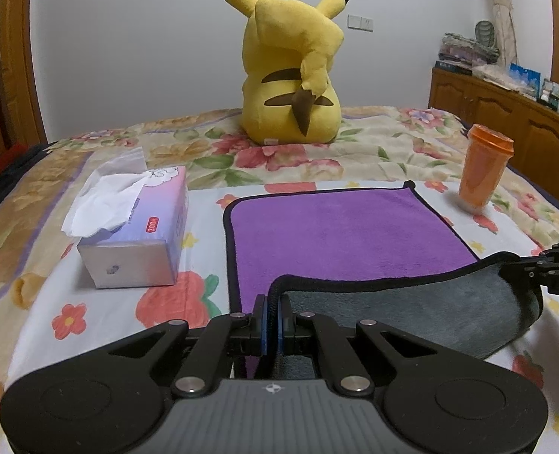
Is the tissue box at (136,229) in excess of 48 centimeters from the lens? no
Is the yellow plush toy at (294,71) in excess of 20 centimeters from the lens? yes
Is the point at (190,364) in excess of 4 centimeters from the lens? yes
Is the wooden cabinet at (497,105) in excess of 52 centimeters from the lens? yes
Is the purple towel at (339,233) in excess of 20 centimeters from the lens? yes
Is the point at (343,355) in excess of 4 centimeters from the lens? yes
